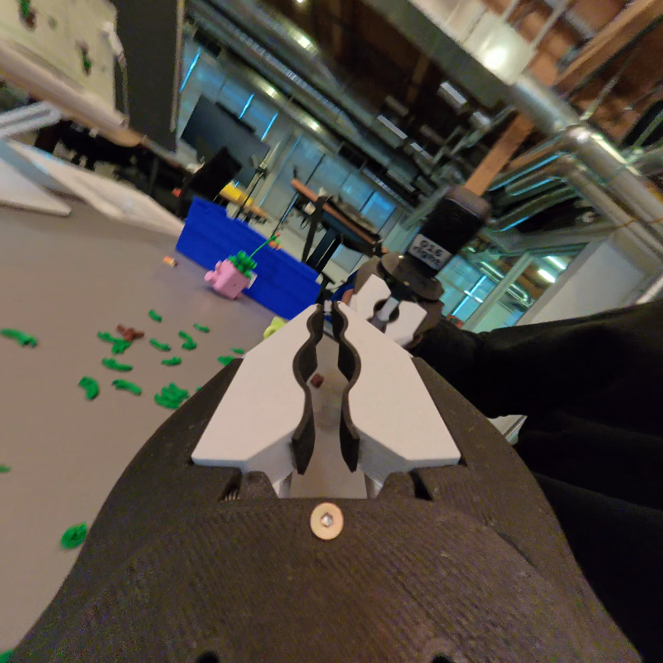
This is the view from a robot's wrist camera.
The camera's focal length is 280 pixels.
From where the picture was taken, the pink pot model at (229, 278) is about 45.6 centimeters away.
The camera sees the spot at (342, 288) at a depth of 219.7 centimeters.
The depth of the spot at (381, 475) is 7.0 centimeters.
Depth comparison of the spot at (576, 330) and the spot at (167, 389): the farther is the spot at (576, 330).
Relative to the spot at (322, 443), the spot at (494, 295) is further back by 356.9 centimeters.
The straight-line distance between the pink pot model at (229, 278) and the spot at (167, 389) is 27.1 centimeters.
